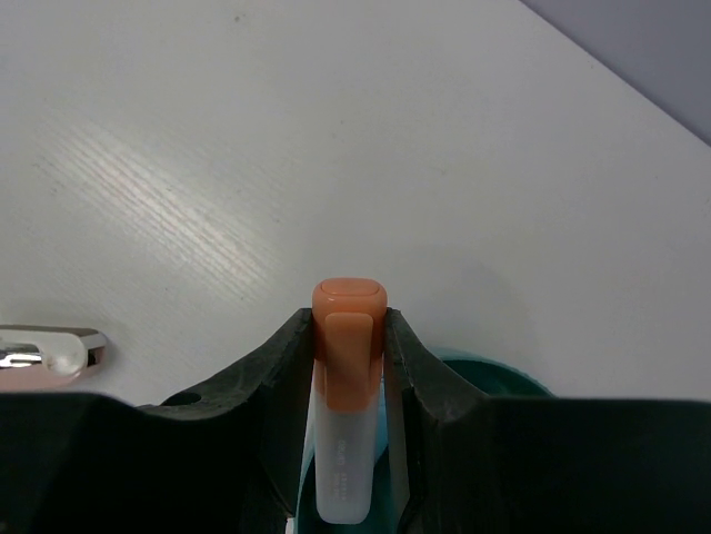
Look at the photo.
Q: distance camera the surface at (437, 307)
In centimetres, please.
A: 30.2 cm
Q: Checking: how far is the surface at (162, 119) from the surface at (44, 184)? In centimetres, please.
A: 8.7 cm
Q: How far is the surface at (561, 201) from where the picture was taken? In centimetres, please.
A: 31.8 cm
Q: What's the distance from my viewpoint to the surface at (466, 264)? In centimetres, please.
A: 30.7 cm
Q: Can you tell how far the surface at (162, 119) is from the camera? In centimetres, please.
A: 29.5 cm
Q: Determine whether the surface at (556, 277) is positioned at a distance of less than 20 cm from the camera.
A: Nope
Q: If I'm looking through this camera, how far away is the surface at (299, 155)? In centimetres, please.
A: 30.2 cm
